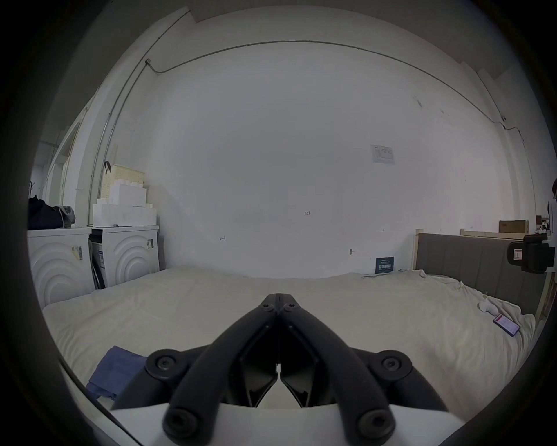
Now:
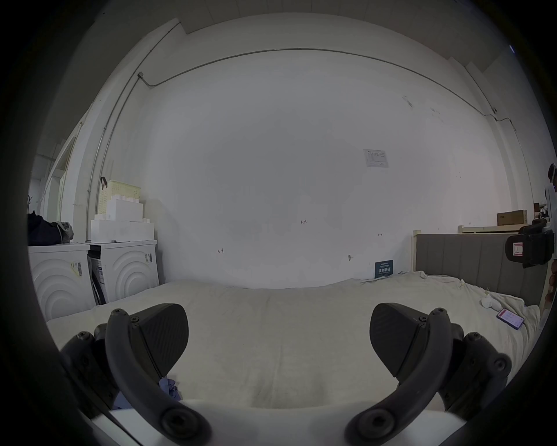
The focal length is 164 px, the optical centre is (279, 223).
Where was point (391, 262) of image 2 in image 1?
[391, 259]
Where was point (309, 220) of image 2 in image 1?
[313, 211]
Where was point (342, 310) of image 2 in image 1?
[341, 303]
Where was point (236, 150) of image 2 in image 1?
[242, 139]
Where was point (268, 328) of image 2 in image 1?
hidden
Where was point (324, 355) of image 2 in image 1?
hidden
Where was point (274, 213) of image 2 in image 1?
[278, 203]
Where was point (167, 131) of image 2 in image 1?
[174, 118]
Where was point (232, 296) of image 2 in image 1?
[232, 284]
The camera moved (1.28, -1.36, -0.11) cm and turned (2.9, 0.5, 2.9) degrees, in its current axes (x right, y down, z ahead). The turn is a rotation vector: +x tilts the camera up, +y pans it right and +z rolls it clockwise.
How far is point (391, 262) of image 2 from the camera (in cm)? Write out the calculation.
In image 1: (391, 259)
Lens distortion: too large to triangulate
Depth ~ 111.1 cm
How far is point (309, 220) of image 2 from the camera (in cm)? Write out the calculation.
In image 1: (313, 211)
Lens distortion: small
Without the rotation = (313, 211) rotated by (-2.9, -0.5, -2.9) degrees = (311, 218)
Parallax in x = 311 - 309 = 2 px, too small to triangulate
Depth ~ 118.1 cm
